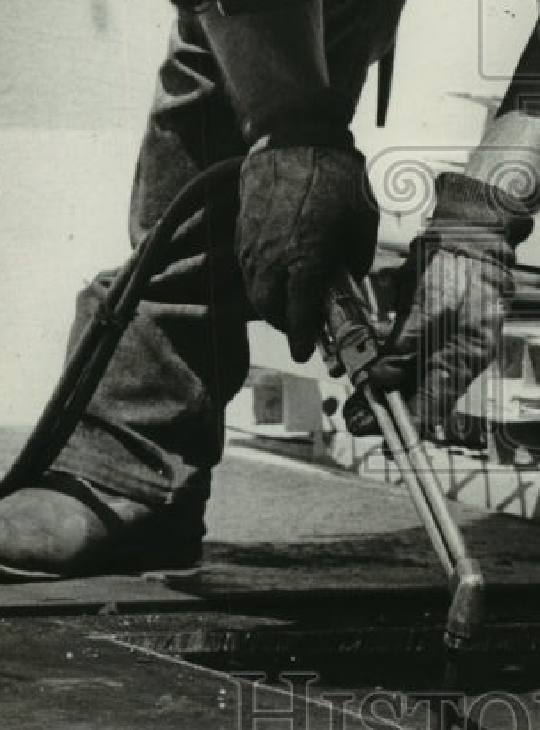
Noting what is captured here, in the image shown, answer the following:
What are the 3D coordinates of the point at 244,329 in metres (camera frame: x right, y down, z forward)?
(-0.03, -0.05, 3.36)

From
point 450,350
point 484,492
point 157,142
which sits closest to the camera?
point 450,350

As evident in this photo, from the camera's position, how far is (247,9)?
256cm

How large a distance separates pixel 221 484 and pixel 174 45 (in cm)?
103

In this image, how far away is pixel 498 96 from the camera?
510 cm

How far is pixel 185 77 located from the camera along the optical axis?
3.31m

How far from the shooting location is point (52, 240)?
202 inches

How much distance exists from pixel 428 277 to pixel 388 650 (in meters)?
0.71

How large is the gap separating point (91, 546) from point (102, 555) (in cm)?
2

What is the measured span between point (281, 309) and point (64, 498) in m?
0.87

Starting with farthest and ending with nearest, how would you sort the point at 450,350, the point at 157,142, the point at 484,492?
the point at 484,492 → the point at 157,142 → the point at 450,350

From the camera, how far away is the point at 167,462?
340 cm

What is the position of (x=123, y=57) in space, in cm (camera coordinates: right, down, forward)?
(-30, -62, 520)

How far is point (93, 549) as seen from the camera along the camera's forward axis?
3.35 m

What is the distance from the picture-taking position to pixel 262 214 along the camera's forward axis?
2555mm

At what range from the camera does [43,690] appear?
269 centimetres

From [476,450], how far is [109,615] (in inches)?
23.0

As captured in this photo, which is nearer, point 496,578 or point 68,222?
point 496,578

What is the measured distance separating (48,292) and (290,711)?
2600 mm

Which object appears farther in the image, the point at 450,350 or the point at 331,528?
the point at 331,528

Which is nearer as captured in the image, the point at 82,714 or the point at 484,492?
the point at 82,714

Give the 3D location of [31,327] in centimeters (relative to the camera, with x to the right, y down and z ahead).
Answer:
(-47, -7, 512)

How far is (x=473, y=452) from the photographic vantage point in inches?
117
